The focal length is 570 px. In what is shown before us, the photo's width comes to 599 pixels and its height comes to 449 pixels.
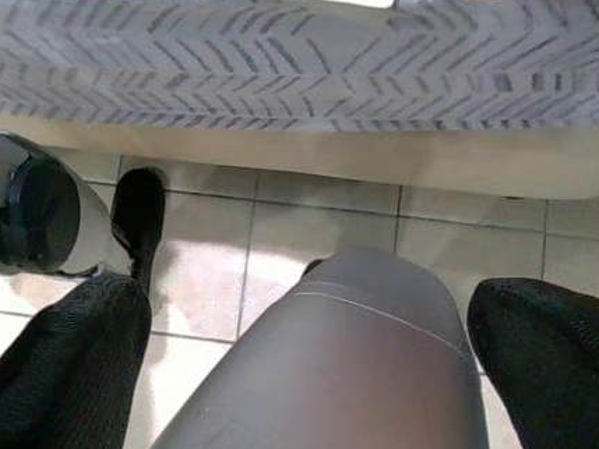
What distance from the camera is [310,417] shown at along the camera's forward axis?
126 millimetres

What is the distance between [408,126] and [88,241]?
267 mm

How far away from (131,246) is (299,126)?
0.988ft

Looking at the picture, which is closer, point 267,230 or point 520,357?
point 520,357

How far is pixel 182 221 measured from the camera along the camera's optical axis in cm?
69.5

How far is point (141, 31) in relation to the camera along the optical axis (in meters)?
0.359

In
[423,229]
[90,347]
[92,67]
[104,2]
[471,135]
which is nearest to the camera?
[90,347]

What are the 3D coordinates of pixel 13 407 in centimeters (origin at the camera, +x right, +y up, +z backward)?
(-3.1, -2.0, -6.0)

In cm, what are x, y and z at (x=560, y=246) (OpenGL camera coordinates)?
(31.3, -2.7, -68.9)

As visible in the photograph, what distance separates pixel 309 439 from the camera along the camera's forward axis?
12.0 centimetres

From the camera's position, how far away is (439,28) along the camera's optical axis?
12.92 inches

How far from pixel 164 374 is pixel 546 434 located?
642 mm

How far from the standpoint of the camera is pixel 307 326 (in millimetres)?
174

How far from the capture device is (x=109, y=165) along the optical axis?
2.293 feet

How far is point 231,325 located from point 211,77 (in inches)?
13.99

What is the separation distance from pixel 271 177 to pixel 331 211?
0.085 meters

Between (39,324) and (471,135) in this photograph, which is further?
(471,135)

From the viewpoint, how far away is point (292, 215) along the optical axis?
694mm

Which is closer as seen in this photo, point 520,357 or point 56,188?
point 520,357

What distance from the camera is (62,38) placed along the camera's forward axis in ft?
1.232

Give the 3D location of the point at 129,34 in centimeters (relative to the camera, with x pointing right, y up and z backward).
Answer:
(-10.8, 12.0, -36.2)

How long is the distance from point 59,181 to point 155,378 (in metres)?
0.368

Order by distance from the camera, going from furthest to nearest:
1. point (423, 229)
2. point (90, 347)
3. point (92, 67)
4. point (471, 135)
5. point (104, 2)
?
1. point (423, 229)
2. point (471, 135)
3. point (92, 67)
4. point (104, 2)
5. point (90, 347)
